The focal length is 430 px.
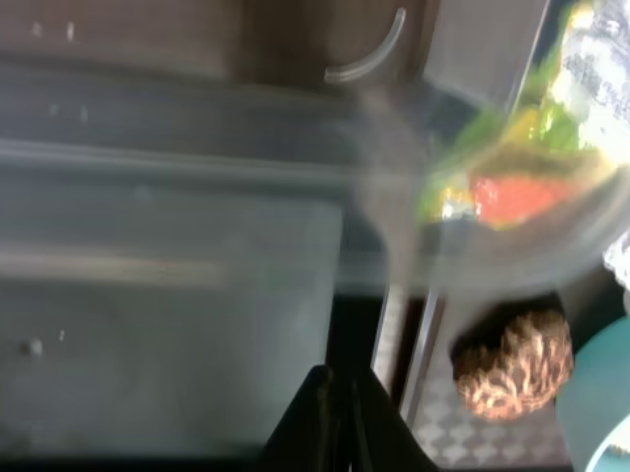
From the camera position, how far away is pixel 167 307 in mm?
178

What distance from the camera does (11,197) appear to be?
15.4 centimetres

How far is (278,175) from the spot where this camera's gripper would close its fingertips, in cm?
8.3

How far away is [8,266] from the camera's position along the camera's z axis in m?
0.166

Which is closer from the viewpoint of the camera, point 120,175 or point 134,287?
point 120,175

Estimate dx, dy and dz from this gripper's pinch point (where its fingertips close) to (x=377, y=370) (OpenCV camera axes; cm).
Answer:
(2.4, 3.0, 10.5)

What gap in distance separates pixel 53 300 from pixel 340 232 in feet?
0.383

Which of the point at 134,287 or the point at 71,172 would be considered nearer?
the point at 71,172

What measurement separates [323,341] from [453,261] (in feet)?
0.219

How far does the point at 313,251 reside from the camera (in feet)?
0.551

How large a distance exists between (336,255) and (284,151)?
0.046 meters

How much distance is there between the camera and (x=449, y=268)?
0.173 m

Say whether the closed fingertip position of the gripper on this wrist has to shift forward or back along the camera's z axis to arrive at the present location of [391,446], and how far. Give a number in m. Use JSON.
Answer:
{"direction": "back", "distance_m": 0.036}

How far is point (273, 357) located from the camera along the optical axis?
193mm

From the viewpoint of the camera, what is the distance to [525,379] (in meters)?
0.173

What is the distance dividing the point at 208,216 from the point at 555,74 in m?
0.120

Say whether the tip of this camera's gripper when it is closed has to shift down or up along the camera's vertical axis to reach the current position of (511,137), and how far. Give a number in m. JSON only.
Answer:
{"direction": "up", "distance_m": 0.062}

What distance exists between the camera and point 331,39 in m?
0.133

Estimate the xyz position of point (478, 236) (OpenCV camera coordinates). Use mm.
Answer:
(65, 0, 166)

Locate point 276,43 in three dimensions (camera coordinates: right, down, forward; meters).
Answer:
(-0.012, -0.060, 0.134)

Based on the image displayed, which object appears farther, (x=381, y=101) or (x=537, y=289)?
(x=537, y=289)

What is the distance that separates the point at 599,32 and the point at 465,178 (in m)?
0.049

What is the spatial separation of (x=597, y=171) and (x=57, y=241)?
7.46 inches

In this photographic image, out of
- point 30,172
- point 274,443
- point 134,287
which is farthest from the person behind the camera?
point 134,287

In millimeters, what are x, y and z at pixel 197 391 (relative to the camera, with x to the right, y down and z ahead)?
(-54, 72, 200)

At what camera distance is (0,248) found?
0.163 meters

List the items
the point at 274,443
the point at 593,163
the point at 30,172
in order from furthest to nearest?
1. the point at 30,172
2. the point at 593,163
3. the point at 274,443
